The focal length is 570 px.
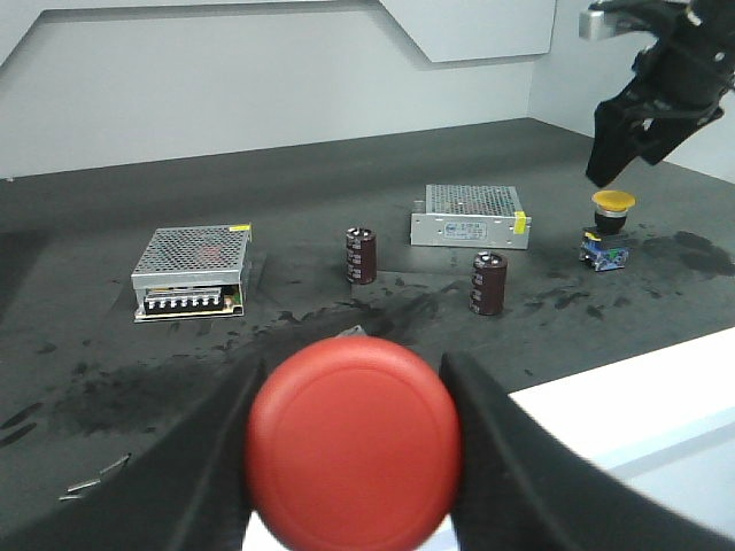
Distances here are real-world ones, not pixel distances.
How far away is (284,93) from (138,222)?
383mm

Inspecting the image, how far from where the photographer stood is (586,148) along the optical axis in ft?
3.221

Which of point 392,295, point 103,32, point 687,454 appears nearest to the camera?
point 687,454

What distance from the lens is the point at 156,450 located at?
0.263 feet

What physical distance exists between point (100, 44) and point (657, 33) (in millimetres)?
745

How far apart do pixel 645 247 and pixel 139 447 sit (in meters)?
0.544

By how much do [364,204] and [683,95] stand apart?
0.405 m

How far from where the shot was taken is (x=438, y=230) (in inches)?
24.89

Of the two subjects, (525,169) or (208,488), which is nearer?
(208,488)

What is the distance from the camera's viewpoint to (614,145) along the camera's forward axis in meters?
0.483

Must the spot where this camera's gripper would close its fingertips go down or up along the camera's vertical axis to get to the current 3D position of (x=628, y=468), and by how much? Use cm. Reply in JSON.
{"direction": "down", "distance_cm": 10.8}

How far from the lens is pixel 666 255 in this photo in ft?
2.009

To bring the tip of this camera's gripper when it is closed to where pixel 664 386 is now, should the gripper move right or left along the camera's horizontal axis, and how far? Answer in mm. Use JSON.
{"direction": "right", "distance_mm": 207}

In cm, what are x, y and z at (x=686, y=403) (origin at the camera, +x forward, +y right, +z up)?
(37.1, 21.4, -9.9)

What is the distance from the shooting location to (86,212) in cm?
74.9

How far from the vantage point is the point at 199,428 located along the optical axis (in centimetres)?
8.6

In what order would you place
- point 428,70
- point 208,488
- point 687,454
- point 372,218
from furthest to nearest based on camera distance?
1. point 428,70
2. point 372,218
3. point 687,454
4. point 208,488

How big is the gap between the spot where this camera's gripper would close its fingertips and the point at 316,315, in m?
0.399

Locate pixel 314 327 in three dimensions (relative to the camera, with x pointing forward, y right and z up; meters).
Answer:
(0.497, -0.037, -0.068)

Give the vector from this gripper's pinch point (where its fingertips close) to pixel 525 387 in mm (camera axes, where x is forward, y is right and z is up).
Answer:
(303, 125, -72)

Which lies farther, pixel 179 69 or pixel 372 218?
pixel 179 69

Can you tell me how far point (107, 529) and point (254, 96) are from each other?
96.3 cm

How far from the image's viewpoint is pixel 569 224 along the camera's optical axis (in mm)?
691

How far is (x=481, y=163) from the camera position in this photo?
916mm

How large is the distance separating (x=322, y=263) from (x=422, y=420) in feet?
1.689

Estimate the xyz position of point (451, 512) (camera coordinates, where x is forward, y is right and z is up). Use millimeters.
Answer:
(109, 18, -50)

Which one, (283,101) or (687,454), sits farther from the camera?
(283,101)
